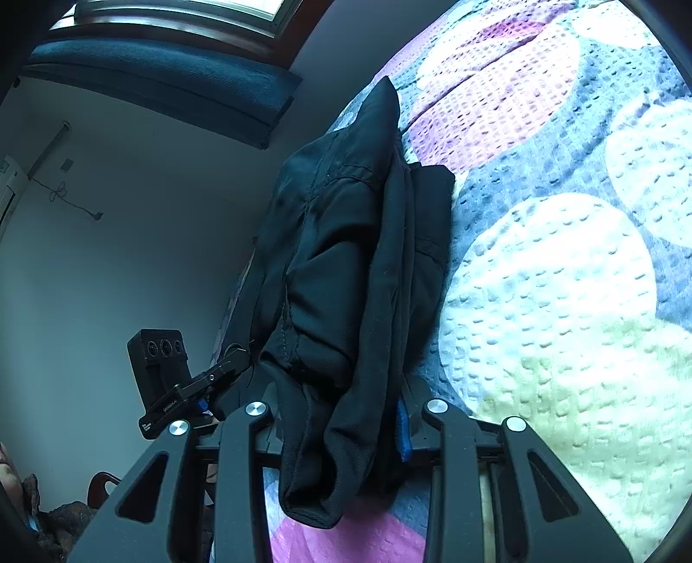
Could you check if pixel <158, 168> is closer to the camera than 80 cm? No.
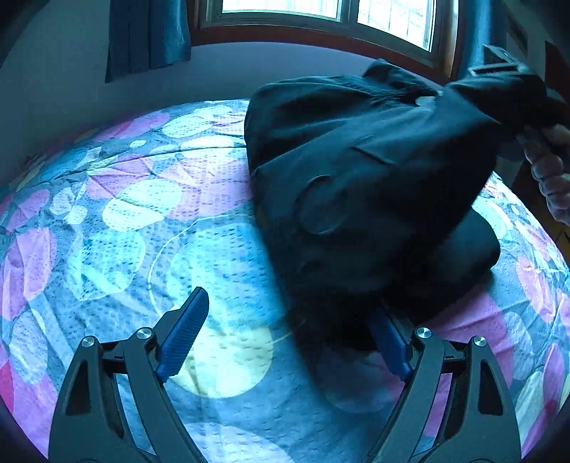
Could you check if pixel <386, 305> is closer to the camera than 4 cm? No.
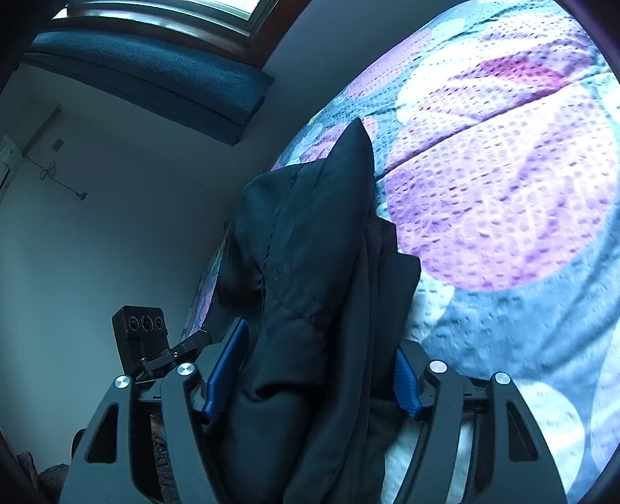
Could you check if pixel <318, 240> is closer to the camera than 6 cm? No.
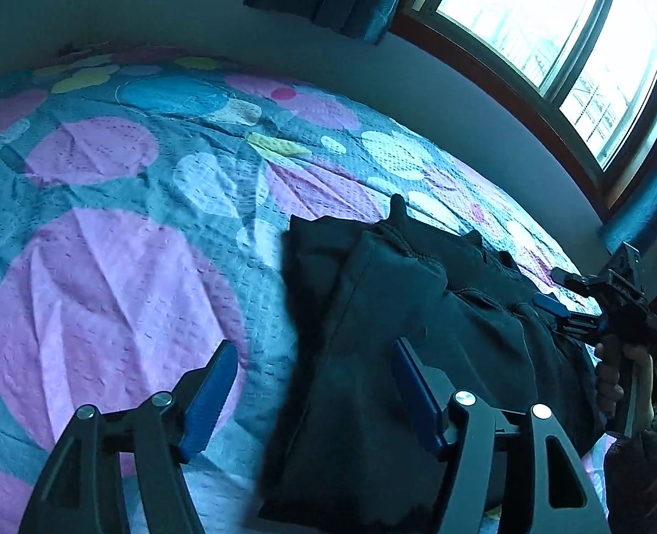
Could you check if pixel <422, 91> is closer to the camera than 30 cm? No.
